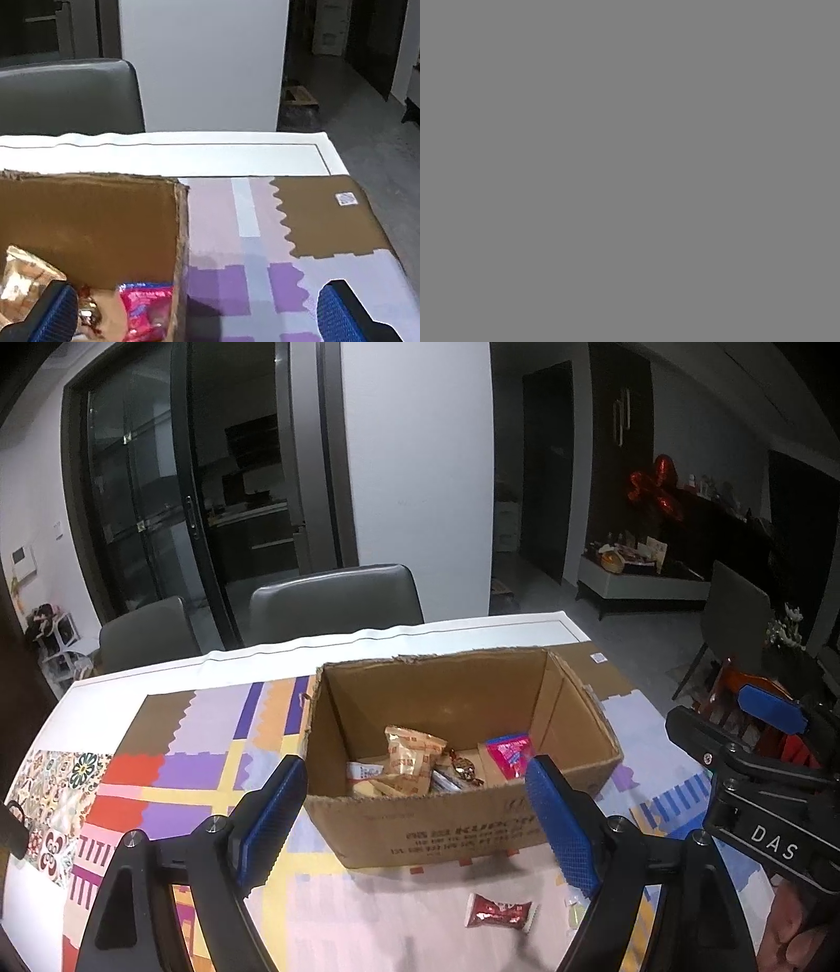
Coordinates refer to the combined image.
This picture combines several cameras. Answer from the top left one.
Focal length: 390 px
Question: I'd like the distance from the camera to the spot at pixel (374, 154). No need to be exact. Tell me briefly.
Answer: About 80 in from the camera.

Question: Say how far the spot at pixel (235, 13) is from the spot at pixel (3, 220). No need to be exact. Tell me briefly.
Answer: That's roughly 46 in.

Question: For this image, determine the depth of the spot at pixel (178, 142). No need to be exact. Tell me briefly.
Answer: 25 in.

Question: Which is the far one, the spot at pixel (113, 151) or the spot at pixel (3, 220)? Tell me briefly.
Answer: I'd go with the spot at pixel (113, 151).

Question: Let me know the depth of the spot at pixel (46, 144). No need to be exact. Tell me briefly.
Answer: Approximately 25 in.

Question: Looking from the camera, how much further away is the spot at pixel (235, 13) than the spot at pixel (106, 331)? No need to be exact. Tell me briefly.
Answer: Close to 37 in.

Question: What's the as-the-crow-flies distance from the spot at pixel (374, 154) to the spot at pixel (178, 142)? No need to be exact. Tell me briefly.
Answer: About 67 in.

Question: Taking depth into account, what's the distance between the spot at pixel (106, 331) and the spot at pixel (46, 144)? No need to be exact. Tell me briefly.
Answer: Approximately 16 in.

